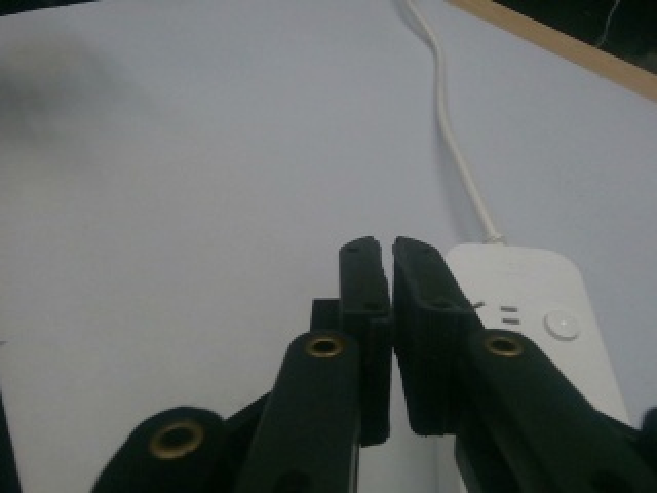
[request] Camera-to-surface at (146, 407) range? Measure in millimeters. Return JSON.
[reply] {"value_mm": 197}
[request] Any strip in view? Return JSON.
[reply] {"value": true}
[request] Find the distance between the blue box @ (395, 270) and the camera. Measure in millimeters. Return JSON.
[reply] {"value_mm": null}
